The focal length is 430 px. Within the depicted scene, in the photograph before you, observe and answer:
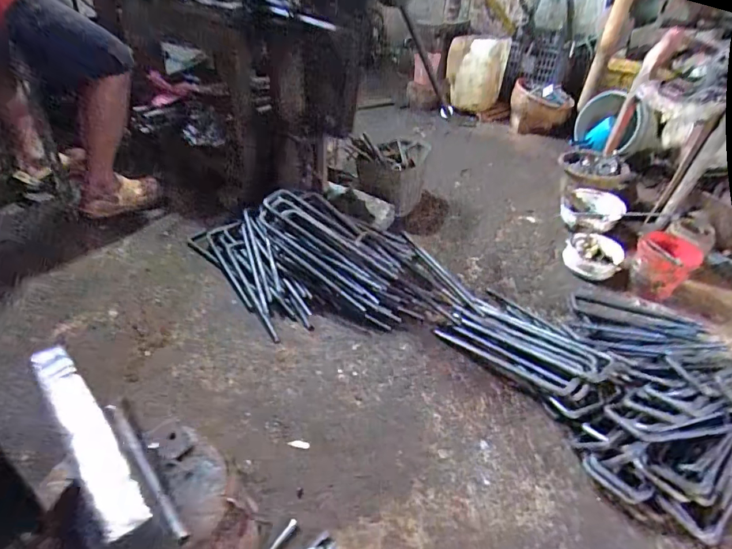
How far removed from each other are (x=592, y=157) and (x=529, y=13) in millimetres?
839

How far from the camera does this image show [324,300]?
117.5cm

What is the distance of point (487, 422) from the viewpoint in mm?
952

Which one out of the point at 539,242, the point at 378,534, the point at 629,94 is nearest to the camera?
the point at 378,534

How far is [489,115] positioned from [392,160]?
1.00m

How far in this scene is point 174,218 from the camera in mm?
1496

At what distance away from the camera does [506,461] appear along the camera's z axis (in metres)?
0.88

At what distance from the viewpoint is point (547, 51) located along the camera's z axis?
2172mm

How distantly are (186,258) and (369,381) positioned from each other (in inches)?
28.75

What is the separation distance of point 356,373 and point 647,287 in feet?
3.03

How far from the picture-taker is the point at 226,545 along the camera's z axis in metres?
0.60

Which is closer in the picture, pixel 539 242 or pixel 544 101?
pixel 539 242

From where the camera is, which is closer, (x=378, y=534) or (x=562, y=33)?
(x=378, y=534)

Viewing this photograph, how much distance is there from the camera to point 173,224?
1476mm

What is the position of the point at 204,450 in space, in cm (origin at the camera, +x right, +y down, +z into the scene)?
(-23.9, 26.1, 63.3)

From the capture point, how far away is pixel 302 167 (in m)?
1.39

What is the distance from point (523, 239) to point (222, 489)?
1291 millimetres

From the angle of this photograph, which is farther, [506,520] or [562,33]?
[562,33]

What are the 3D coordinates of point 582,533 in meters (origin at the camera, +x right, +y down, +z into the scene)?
(0.392, 0.468, 0.775)

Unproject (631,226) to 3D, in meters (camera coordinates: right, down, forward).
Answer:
(0.944, -0.171, 1.519)

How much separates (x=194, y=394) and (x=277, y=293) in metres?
0.34

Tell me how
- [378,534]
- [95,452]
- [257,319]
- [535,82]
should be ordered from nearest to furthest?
[95,452] < [378,534] < [257,319] < [535,82]

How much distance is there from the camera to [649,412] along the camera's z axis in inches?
33.93
